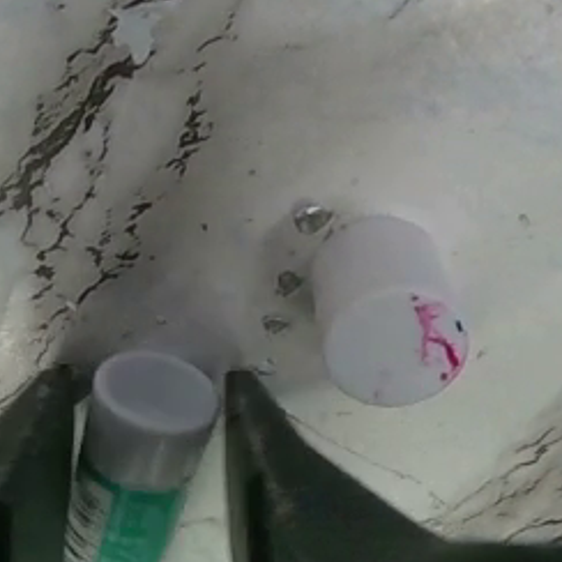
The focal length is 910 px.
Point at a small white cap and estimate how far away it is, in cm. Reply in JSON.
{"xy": [397, 339], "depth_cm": 12.1}
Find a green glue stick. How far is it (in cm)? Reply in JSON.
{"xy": [150, 413], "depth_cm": 13.4}
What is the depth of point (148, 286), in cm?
14.2
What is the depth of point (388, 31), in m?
0.121
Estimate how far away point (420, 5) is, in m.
0.120
